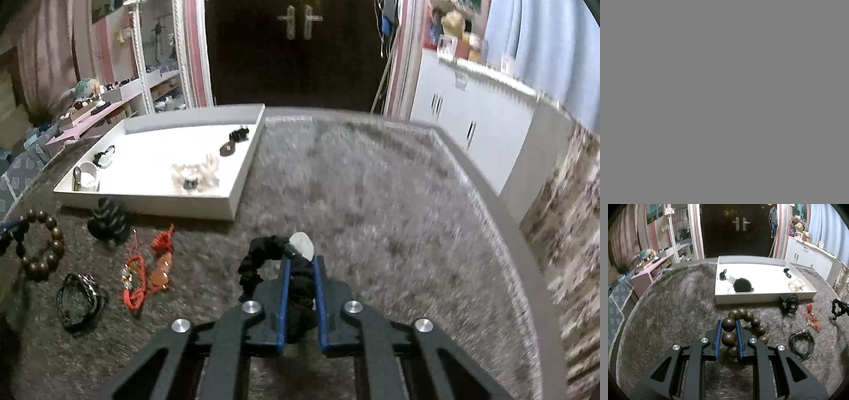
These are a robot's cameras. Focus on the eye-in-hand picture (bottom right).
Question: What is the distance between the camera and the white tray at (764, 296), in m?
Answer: Approx. 0.205 metres.

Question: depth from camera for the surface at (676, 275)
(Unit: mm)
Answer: Approx. 328 millimetres.

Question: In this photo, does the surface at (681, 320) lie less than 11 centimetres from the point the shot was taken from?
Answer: Nope.

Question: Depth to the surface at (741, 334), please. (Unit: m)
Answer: Approx. 0.086 metres.

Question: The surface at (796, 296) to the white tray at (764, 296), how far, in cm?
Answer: Approx. 8.4 centimetres.

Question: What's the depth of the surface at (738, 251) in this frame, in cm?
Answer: Approx. 167.1 centimetres.

